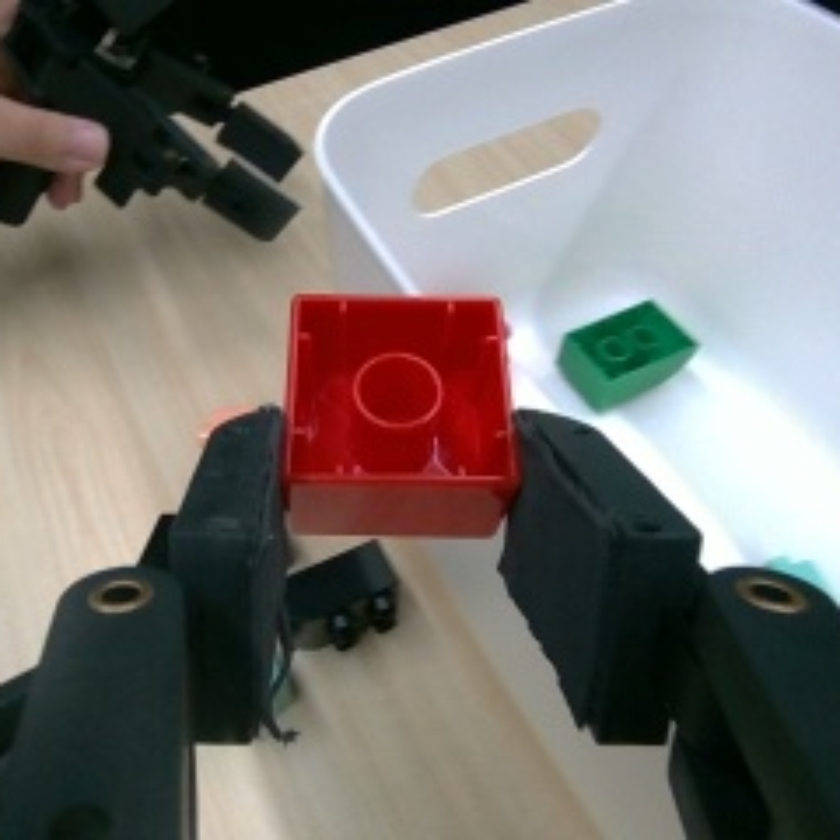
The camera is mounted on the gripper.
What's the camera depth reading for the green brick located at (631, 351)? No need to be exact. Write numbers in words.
Thirty-two centimetres
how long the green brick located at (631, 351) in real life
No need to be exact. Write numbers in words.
Five centimetres
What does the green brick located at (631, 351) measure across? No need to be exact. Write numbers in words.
Four centimetres
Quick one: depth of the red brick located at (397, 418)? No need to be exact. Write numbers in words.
Twelve centimetres
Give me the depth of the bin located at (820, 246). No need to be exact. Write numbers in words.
Twenty-eight centimetres
